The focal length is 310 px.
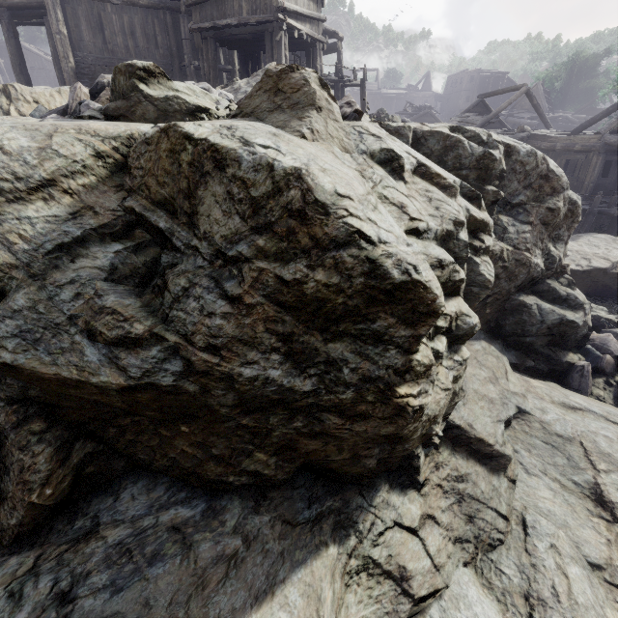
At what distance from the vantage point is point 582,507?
16.4ft

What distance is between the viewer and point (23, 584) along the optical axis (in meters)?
2.62

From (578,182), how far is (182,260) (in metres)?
23.9

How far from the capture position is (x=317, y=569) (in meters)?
3.36

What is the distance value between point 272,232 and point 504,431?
5988 millimetres

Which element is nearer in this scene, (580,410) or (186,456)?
(186,456)

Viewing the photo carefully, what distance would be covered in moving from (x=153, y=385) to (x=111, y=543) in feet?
5.64

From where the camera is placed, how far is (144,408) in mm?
2705

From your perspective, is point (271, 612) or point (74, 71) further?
point (74, 71)

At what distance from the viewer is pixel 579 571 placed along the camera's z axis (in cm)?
419

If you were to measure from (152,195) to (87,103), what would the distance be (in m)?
3.60

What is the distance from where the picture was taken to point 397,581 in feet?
12.4

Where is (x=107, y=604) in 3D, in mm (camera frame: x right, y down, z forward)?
(-1682, 2473, 2582)

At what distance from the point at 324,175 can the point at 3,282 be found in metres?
2.66

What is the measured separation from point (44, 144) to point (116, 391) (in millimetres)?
2229

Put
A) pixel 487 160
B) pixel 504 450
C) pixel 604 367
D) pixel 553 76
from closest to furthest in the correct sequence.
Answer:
1. pixel 504 450
2. pixel 487 160
3. pixel 604 367
4. pixel 553 76

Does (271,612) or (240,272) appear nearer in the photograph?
(240,272)

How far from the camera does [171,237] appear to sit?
2.75 metres

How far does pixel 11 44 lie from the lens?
16422 millimetres

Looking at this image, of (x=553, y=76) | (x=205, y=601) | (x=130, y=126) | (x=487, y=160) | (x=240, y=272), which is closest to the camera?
(x=240, y=272)

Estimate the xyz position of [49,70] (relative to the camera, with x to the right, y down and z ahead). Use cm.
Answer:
(-4114, -3777, 4903)

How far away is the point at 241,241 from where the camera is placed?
2.53 meters

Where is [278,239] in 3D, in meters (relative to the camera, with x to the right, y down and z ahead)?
(-0.25, -0.56, 2.51)
